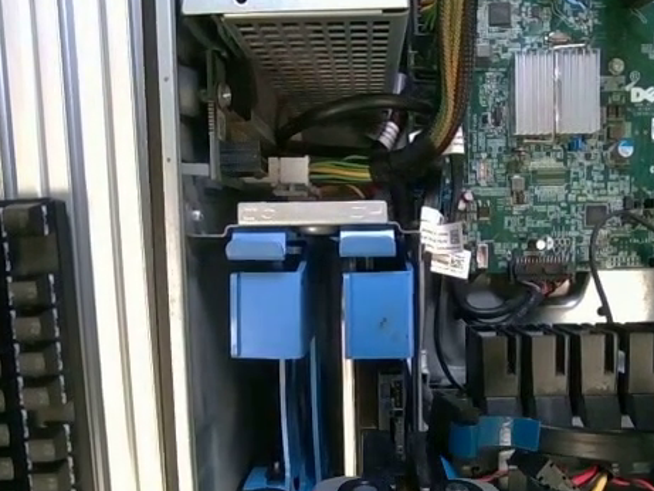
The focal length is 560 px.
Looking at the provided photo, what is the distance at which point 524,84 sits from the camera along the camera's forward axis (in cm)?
28.7

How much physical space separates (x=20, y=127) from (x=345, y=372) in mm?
270

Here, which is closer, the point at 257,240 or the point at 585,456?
the point at 257,240

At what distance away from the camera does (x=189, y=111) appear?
0.168 meters

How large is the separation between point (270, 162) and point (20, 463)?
0.760 ft

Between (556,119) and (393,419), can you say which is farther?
(556,119)

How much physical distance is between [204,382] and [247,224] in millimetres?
50

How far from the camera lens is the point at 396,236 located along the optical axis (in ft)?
0.562

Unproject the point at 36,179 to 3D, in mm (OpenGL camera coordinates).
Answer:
(-171, 38, -339)

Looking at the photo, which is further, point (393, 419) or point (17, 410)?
point (17, 410)

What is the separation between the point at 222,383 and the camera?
191 mm

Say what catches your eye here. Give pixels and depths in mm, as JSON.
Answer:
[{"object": "green motherboard", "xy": [612, 87], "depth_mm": 293}]

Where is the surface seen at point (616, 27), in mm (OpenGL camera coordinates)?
(153, 115, -292)

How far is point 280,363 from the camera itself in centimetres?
19.3

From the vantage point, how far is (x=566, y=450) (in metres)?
0.194

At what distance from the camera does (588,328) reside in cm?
23.8

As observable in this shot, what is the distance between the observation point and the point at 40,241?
0.315 metres

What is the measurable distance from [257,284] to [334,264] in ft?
0.125
